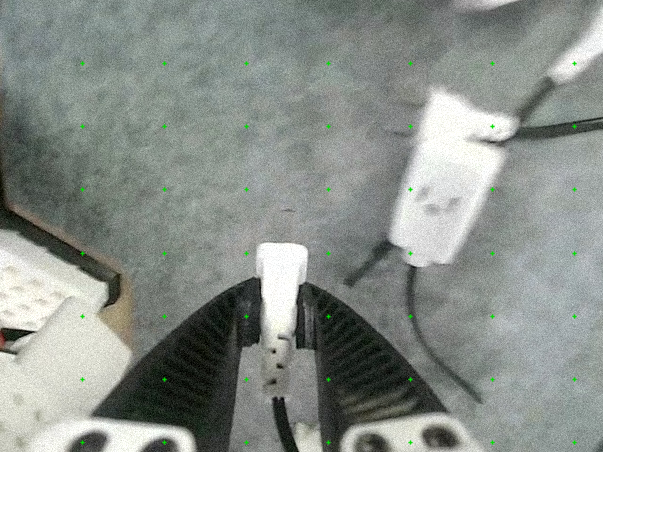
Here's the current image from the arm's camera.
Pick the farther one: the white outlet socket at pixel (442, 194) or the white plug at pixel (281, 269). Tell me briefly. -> The white outlet socket is farther.
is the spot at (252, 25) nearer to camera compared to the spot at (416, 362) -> yes
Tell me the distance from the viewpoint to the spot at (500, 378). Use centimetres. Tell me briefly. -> I'd say 25.3 cm.
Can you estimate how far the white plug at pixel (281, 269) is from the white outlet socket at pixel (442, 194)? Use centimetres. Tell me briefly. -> approx 7.9 cm
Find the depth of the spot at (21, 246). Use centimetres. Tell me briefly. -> Around 18.4 cm.
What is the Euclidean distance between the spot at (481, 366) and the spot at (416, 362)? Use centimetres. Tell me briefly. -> Straight line: 3.9 cm.
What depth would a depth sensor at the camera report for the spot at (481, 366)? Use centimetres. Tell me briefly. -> It's about 24.7 cm away.
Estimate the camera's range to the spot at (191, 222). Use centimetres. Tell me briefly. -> Roughly 19.7 cm from the viewpoint.
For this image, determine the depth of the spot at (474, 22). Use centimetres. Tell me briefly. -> It's about 16.7 cm away.
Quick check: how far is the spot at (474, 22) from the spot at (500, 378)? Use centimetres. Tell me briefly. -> About 19.6 cm apart.
